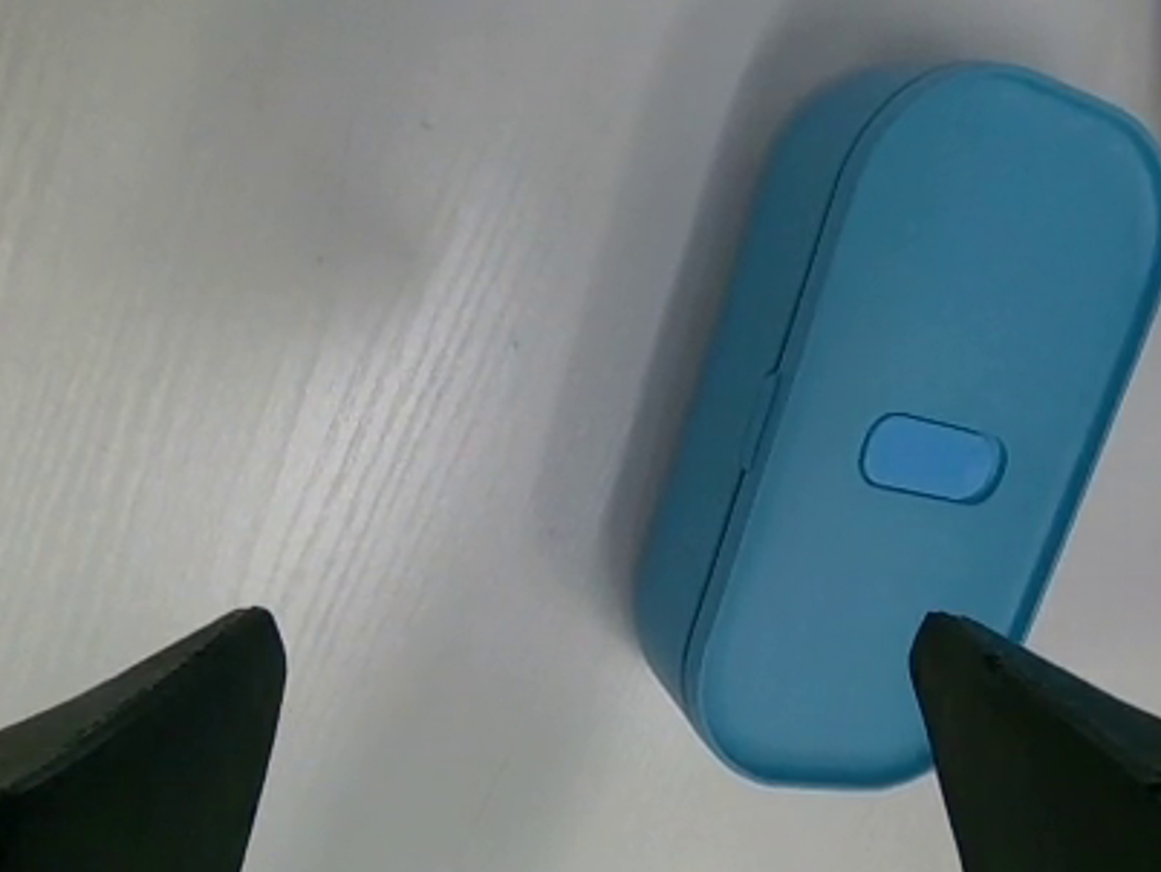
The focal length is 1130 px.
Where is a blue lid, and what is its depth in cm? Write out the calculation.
Position in the image: (945, 382)
Endpoints: (806, 783), (1052, 82)
Span in pixels = √((1052 − 806)² + (783 − 82)²) = 743 px
Actual span ≈ 18.4 cm
Distance from the camera = focal length × actual span ÷ span in pixels = 1130 × 18.4 ÷ 743 = 28.0 cm
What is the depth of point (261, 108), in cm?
24.6
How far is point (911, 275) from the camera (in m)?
0.265
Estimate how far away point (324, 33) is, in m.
0.246
